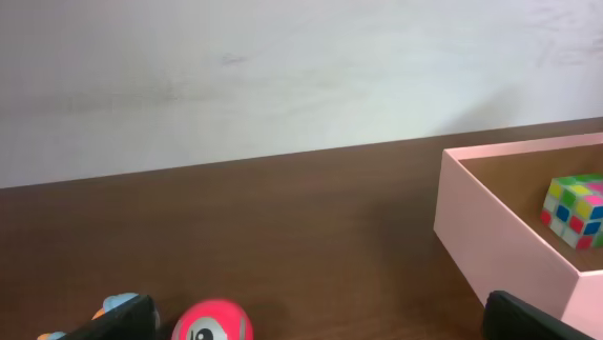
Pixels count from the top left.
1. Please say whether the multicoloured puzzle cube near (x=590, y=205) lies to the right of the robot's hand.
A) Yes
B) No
A
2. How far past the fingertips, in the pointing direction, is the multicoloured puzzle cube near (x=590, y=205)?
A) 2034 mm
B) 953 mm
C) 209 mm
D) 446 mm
C
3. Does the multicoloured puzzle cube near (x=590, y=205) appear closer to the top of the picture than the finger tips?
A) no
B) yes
B
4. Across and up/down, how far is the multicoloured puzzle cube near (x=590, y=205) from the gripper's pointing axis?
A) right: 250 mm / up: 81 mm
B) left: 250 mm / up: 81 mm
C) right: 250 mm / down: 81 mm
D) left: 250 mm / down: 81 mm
C
